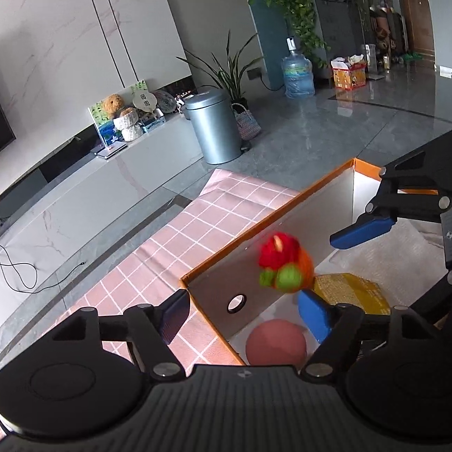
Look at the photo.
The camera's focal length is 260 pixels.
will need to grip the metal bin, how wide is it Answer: To fit around the metal bin, the fingers should spread 23.0 cm.
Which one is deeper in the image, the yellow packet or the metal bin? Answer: Between the metal bin and the yellow packet, the object deeper in the scene is the metal bin.
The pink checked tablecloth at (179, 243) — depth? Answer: Measured from the camera, the pink checked tablecloth is 36.7 cm away.
